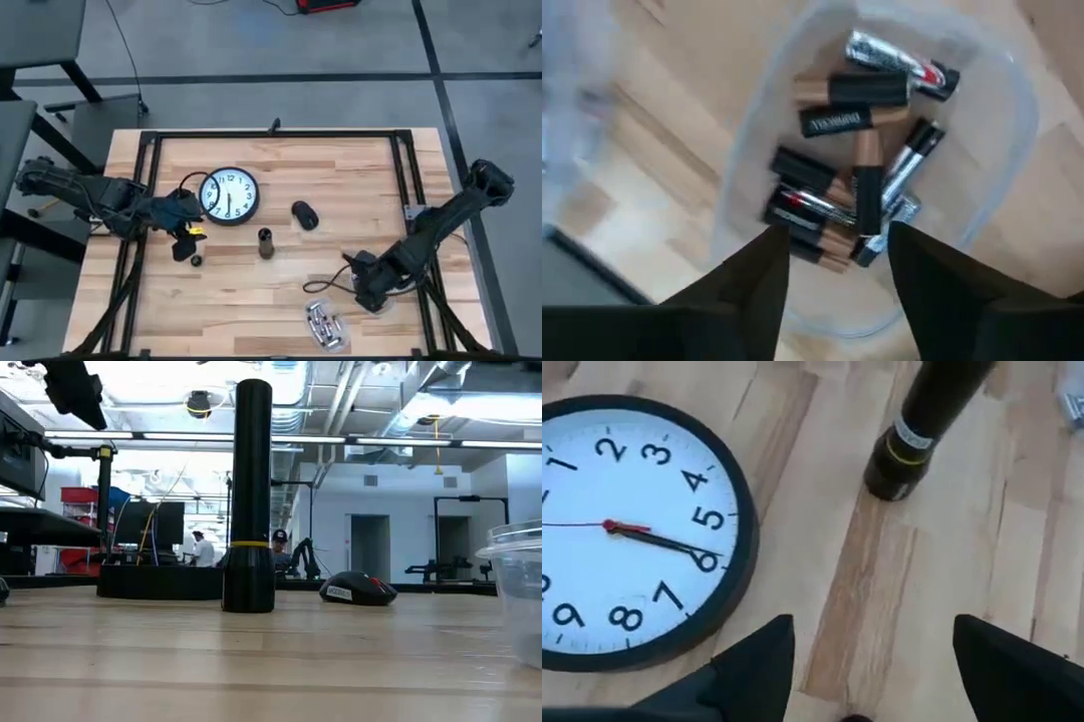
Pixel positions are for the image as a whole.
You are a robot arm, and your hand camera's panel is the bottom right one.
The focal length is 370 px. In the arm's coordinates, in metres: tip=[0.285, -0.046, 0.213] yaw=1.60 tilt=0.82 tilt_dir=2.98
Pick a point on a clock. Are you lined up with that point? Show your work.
Clock: pixel (597, 527)
Where the gripper would land if lowered straight down: (806, 707)
Gap right in the image ≈ -0.165 m
Gap up in the image ≈ 0.119 m
Image right, in the arm's axes = (cos(yaw), sin(yaw)) = (cos(1.60), sin(1.60)) = (-0.029, 1.000)
Image up, in the arm's axes = (-sin(yaw), cos(yaw)) = (-1.000, -0.029)
Move = gap right × image right + gap up × image up = -0.165 × (-0.029, 1.000) + 0.119 × (-1.000, -0.029) = (-0.114, -0.168) m
New position = tip + move = (0.285, -0.046) + (-0.114, -0.168) = (0.171, -0.214) m
Length of the move = √((-0.114)² + (-0.168)²) = 0.203 m
Lined up (within 0.02 m)? 0.203 ≥ 0.02, so no
